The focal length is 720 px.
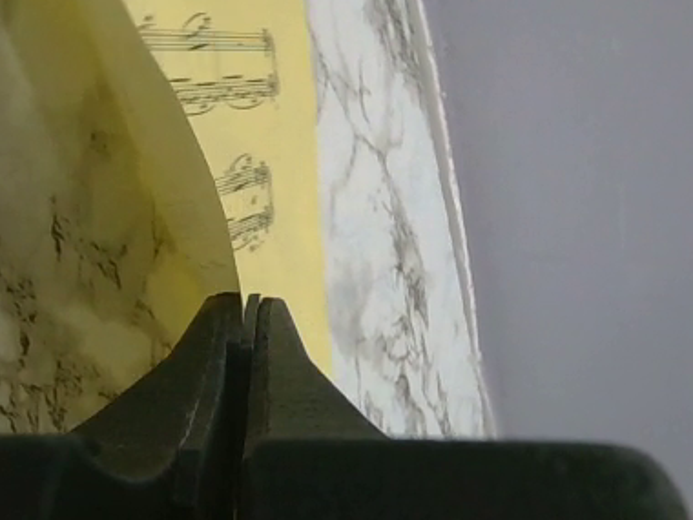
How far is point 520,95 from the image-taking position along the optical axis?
475 mm

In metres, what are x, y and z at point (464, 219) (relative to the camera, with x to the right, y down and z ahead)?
(0.087, -0.031, 0.545)

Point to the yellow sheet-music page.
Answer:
(237, 13)

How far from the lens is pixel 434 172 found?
46.8cm

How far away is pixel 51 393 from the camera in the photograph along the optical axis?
182 mm

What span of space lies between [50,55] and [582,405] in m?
0.56

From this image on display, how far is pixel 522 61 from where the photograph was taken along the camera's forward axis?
1.511 ft

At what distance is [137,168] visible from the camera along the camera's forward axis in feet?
0.68

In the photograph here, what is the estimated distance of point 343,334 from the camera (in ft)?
1.14

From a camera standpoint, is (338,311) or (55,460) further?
(338,311)

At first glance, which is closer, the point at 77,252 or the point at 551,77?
the point at 77,252

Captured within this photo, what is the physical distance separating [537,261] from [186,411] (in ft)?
1.62

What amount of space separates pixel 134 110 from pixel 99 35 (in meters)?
0.02

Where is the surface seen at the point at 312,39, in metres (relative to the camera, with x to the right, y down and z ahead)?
(-0.015, -0.096, 0.306)

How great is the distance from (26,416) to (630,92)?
1.320 feet

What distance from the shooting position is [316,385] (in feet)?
0.31

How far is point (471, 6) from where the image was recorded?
0.45m

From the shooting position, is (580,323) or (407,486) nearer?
(407,486)
